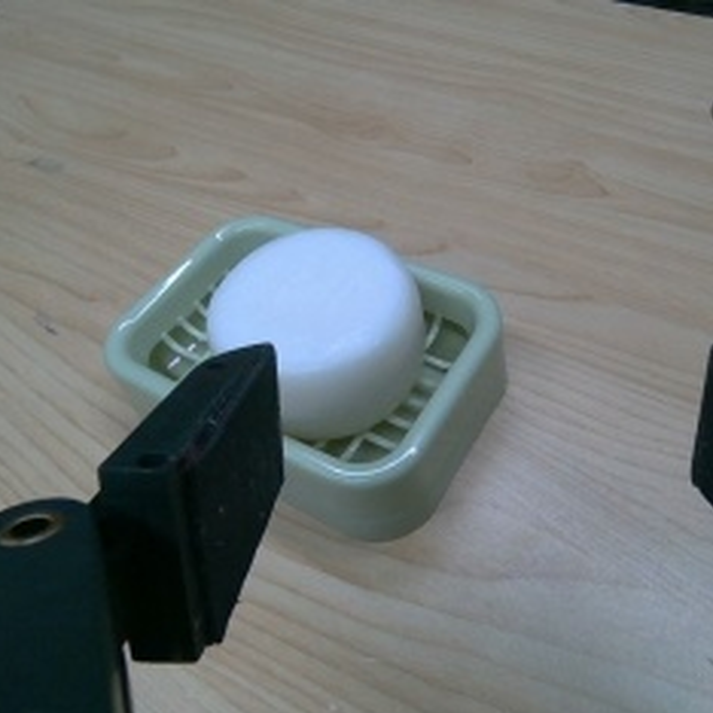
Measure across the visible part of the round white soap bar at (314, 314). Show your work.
Physical span ≈ 6.7 cm
Opposite edges: (257, 250), (395, 405)
Span in the image = √((395 - 257)² + (405 - 250)²) = 208 px
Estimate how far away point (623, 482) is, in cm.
20.7
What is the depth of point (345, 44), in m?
0.40
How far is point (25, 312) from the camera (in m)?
0.28
